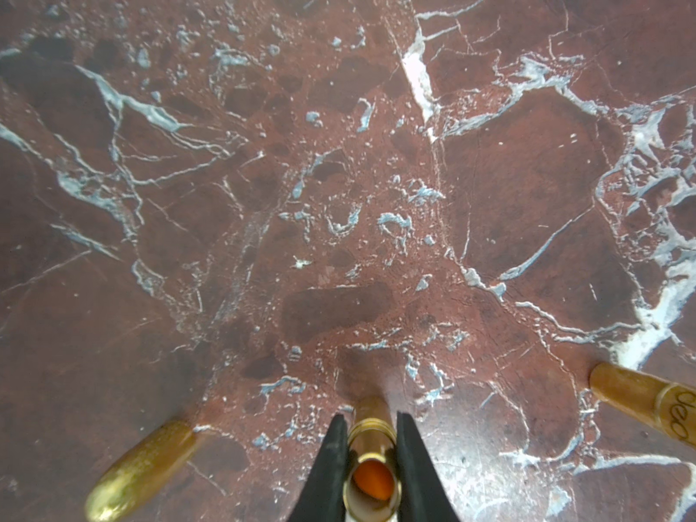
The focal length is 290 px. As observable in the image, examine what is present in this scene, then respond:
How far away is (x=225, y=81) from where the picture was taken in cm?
14.8

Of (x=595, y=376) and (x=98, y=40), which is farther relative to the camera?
(x=98, y=40)

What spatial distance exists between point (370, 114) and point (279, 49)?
0.179 ft

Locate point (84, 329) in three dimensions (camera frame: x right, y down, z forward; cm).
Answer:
(-12.0, 2.9, 14.4)

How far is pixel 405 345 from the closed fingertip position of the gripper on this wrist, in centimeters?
4.9

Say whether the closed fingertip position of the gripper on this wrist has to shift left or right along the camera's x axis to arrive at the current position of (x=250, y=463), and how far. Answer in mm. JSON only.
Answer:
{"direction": "left", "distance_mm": 52}

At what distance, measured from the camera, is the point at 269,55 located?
0.148m

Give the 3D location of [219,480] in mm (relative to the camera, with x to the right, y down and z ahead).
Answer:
(-58, 93, 138)

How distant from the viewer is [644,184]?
137 millimetres

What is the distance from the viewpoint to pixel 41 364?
0.144 meters

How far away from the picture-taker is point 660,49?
140 millimetres

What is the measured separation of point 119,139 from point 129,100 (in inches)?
0.73

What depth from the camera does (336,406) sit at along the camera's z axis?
0.451ft

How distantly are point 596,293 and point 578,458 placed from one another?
7.5cm

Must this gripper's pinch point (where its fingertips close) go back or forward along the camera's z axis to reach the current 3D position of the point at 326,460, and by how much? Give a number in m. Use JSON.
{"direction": "back", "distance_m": 0.022}

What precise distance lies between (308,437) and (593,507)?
0.140 m

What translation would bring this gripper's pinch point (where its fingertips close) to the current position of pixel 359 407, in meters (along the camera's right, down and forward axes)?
(-0.002, 0.011, 0.035)

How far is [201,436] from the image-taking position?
13.9 cm

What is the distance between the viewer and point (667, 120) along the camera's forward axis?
13.8 centimetres

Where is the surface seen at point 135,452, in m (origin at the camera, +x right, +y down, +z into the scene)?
(-0.079, 0.068, 0.118)

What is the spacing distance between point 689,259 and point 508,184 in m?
0.099

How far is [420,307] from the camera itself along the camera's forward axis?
13.8cm

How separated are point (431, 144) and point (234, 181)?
0.098 meters
